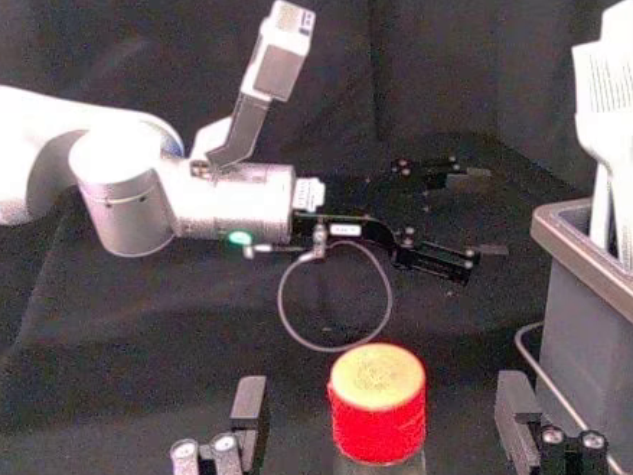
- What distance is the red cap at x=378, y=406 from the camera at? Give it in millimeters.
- The depth of the red cap at x=378, y=406 is 160 millimeters.
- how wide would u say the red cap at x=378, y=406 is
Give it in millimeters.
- To fit around the red cap at x=378, y=406, the fingers should spread 28 millimeters.
